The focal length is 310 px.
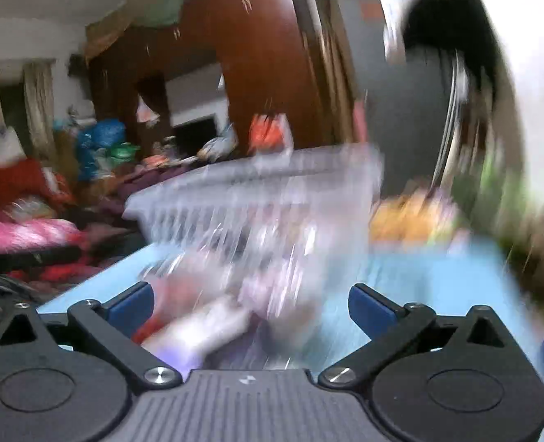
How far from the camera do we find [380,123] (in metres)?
2.438

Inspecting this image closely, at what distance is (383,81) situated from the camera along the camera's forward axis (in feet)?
7.552

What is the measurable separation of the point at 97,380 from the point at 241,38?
2.764 m

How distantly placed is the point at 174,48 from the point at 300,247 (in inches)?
118.47

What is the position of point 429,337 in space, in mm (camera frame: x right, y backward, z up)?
(47, -77, -34)

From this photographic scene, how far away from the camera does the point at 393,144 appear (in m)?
2.452

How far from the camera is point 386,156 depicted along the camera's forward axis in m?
2.510

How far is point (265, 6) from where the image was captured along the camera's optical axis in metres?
2.114

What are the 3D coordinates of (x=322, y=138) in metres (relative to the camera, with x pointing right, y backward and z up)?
(0.412, -2.374, 0.658)

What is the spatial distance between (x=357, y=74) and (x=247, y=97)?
0.983 metres

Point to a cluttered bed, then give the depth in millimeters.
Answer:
(18, 233), 1204 millimeters

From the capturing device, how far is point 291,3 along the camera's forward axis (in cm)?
204.2

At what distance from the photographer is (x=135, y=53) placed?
272.7cm

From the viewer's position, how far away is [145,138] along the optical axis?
3109 mm

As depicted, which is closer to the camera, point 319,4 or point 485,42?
point 485,42

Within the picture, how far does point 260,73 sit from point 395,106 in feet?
3.885

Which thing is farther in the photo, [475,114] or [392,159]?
[392,159]

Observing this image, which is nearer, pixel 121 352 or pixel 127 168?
pixel 121 352
